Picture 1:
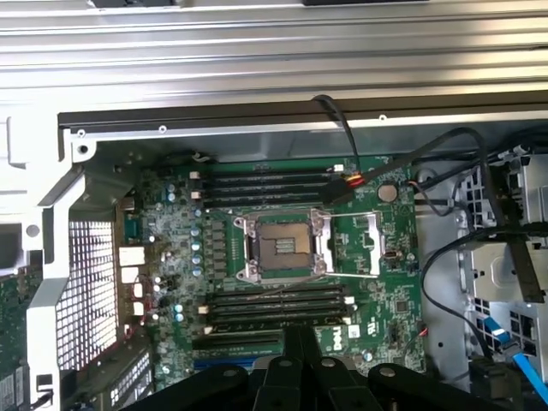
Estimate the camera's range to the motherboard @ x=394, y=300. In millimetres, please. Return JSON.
{"value_mm": 355}

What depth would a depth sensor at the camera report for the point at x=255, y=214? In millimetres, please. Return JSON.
{"value_mm": 354}

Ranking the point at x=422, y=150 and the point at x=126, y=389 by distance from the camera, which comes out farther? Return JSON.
{"value": "point at x=126, y=389"}

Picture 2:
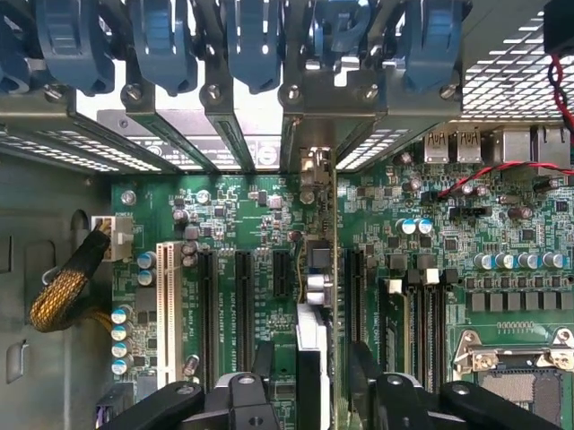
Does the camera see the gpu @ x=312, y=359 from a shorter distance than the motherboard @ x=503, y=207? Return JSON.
{"value": true}

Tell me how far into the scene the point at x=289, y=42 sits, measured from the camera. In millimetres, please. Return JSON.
{"value_mm": 87}

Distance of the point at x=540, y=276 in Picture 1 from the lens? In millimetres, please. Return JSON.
{"value_mm": 276}

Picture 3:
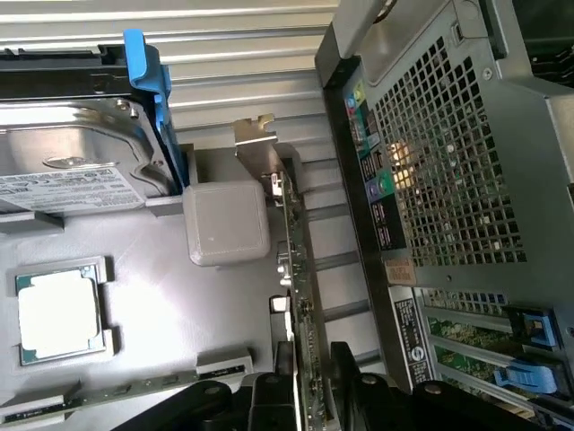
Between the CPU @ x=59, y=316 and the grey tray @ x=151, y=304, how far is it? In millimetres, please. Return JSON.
{"value_mm": 55}

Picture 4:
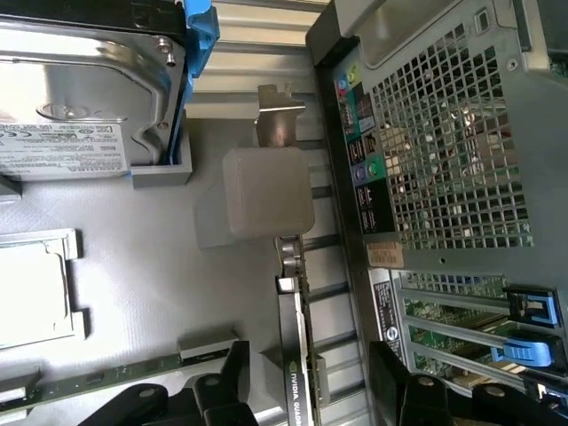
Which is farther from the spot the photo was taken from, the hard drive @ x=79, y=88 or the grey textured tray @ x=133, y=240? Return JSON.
{"value": "grey textured tray"}

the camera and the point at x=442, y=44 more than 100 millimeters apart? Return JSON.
{"value": true}

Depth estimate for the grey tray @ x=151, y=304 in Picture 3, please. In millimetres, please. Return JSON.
{"value_mm": 241}

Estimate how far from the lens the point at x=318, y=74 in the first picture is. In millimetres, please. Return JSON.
{"value_mm": 384}

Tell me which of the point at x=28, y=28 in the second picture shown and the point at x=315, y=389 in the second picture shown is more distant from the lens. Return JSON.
{"value": "point at x=315, y=389 in the second picture shown"}

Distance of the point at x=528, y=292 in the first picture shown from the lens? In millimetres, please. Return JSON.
{"value_mm": 258}

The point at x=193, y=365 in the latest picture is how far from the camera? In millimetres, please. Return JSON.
{"value_mm": 205}

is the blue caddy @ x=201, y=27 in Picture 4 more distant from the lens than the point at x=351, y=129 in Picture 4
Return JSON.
{"value": false}

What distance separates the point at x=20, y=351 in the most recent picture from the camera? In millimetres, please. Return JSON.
{"value_mm": 188}

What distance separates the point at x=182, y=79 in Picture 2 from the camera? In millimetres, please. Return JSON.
{"value_mm": 83}

